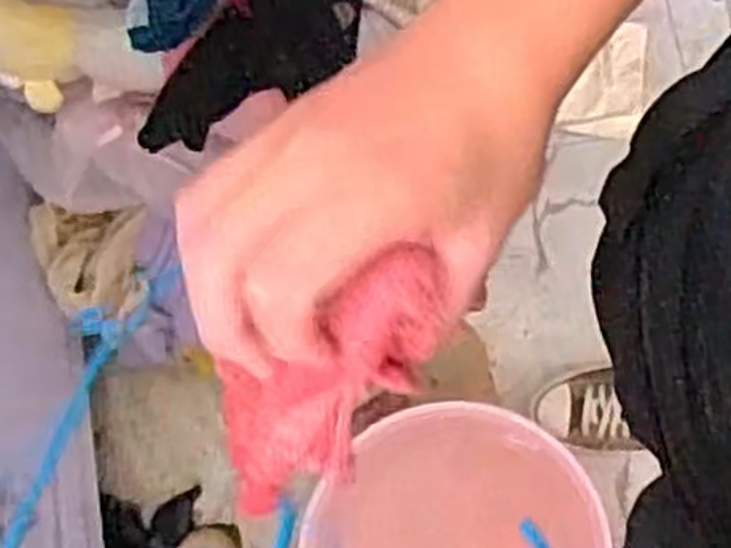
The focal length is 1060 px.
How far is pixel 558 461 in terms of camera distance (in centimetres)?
125.7

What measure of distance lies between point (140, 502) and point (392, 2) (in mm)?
745

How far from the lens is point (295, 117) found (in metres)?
0.367

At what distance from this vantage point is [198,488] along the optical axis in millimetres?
1409

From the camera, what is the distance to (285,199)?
0.352 m

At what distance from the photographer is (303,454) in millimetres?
388

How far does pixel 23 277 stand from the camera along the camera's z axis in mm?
1266

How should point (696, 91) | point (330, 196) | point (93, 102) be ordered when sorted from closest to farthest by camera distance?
point (330, 196), point (696, 91), point (93, 102)

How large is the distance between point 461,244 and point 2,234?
0.977 metres

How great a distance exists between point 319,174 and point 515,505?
95.6 centimetres

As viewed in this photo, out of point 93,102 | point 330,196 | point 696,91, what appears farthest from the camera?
point 93,102

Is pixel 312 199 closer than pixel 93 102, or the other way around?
pixel 312 199

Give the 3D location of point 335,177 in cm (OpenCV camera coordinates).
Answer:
(-0.9, -3.2, 35.1)

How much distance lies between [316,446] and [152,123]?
0.700m

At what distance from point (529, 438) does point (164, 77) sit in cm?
59.9

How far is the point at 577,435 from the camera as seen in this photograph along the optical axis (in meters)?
1.337

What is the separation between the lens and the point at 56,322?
128.8 cm

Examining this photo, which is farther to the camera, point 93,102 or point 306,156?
point 93,102

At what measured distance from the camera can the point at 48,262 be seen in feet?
4.174

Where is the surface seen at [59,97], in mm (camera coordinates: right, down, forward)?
(-278, -164, 1030)

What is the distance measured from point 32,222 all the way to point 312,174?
3.225 feet

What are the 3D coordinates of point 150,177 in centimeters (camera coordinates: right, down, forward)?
(-21.1, -9.8, 110.8)
